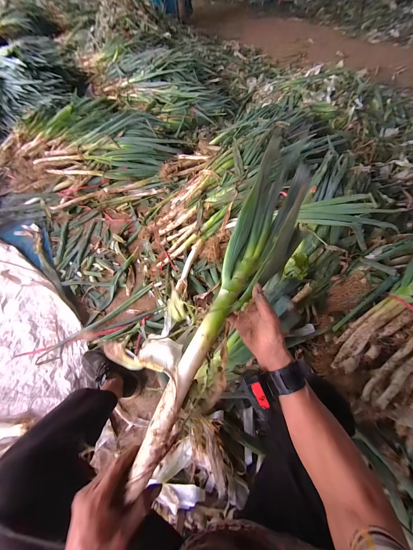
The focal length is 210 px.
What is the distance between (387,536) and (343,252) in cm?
73.0

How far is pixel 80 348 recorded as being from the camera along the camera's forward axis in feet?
2.719

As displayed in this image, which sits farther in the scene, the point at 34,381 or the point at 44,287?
the point at 44,287

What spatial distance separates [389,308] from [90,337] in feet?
3.506

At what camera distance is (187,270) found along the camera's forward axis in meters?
0.995

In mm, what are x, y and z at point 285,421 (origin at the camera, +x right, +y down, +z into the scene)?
(122, 225, 323)

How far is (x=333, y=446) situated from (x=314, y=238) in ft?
2.162

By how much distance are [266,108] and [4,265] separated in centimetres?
197.6

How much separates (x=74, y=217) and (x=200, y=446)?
1335 millimetres

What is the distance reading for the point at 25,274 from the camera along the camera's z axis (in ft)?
3.332

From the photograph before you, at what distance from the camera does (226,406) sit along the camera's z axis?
735mm

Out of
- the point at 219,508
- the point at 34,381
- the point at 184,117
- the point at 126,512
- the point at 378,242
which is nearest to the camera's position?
the point at 126,512

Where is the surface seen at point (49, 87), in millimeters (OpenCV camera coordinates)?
(-1450, -1725, 1937)

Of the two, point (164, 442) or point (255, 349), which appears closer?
point (164, 442)

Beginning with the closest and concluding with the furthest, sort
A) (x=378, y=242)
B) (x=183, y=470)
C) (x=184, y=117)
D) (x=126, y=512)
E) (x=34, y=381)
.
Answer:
(x=126, y=512)
(x=183, y=470)
(x=34, y=381)
(x=378, y=242)
(x=184, y=117)

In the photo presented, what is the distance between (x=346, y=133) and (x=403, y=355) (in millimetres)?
1507

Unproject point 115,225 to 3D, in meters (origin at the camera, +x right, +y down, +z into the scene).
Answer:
(-0.539, -0.292, 1.243)

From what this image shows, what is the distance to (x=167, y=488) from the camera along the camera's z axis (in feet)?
1.993

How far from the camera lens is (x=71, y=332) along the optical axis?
2.871ft

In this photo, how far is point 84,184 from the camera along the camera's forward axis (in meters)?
1.279

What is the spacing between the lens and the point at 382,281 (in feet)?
2.406

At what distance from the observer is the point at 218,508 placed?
0.587m
